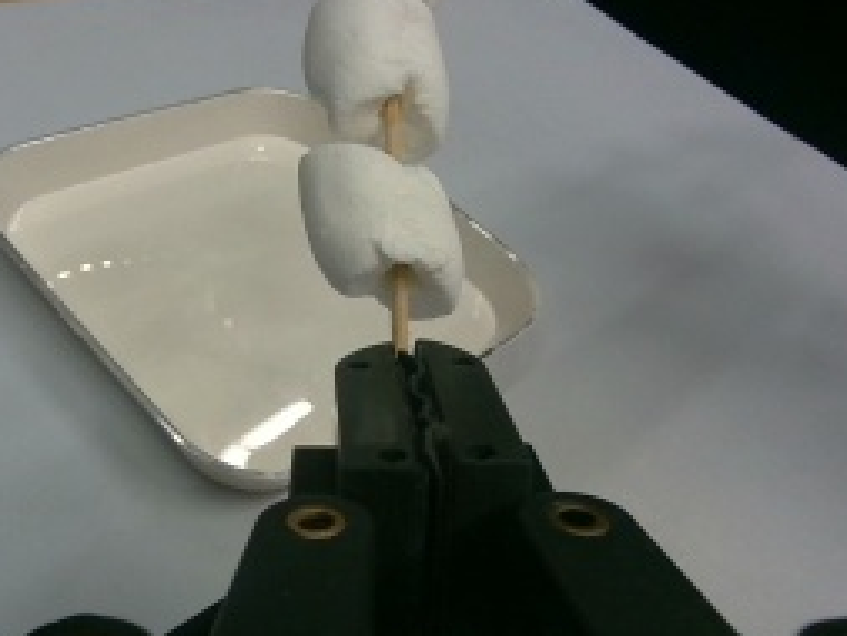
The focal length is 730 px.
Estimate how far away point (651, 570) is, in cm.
6.6
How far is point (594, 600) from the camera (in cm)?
6.2
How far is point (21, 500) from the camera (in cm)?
18.3
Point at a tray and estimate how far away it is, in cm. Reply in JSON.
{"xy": [128, 266], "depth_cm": 24.1}
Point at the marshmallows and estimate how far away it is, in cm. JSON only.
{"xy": [379, 222], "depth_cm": 8.7}
